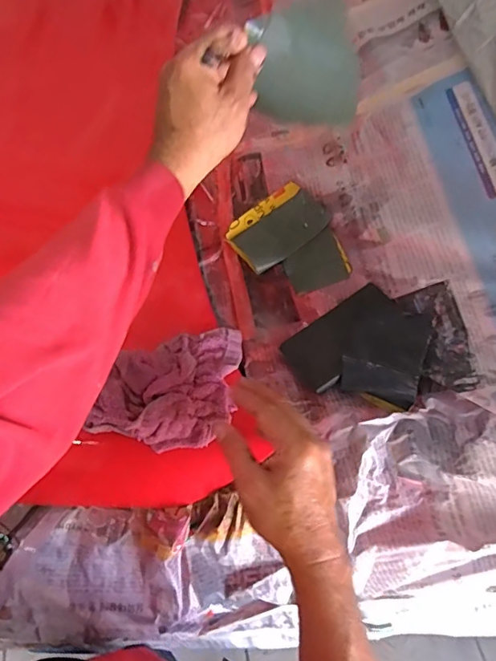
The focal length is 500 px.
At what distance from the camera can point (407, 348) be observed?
0.481 metres

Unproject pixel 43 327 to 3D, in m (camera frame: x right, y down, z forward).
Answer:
(-0.139, -0.002, 0.337)

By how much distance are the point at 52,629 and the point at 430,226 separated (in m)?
0.601

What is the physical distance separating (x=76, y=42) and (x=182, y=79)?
59.3 cm

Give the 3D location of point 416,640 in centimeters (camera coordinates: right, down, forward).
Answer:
(43.4, 80.1, 128.3)

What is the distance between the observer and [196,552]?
526mm

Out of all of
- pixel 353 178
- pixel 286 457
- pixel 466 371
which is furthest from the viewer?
pixel 353 178

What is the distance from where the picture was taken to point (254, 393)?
0.438 meters

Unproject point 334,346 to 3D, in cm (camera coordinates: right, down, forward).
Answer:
(9.0, 1.6, 51.7)

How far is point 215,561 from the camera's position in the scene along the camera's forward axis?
0.532 meters

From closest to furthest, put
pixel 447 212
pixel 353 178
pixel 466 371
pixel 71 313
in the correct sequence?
pixel 71 313 < pixel 466 371 < pixel 447 212 < pixel 353 178

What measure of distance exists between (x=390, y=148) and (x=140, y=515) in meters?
0.499

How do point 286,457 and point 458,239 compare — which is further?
point 458,239

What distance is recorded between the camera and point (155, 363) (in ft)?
1.593

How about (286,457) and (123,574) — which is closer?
(286,457)

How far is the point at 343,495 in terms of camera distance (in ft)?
1.566

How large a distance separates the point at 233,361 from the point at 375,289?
0.173 meters

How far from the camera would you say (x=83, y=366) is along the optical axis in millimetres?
349

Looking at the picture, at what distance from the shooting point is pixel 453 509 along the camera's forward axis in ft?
1.578

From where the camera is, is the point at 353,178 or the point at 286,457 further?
the point at 353,178

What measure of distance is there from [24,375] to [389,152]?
18.53 inches

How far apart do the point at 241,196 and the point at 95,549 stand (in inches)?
17.28

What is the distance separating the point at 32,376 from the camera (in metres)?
0.323
